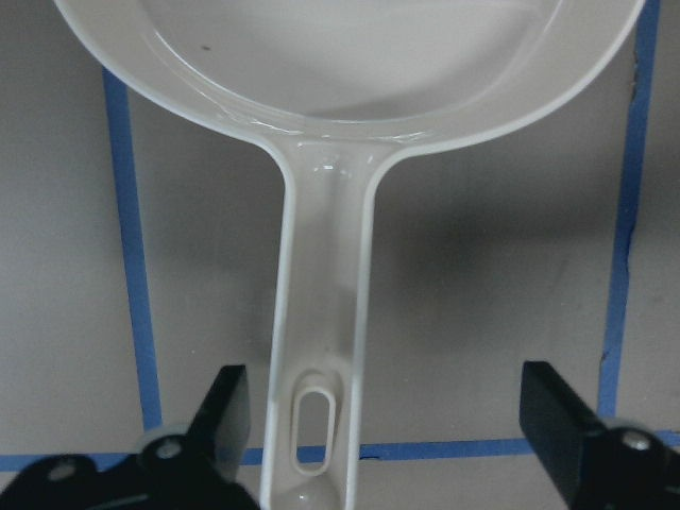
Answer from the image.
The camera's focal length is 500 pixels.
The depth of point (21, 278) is 24.2 centimetres.
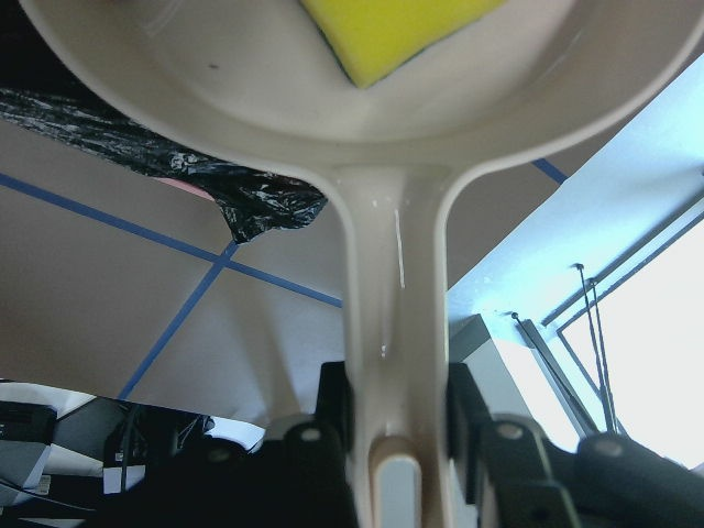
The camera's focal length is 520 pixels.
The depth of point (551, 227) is 163.8 centimetres.
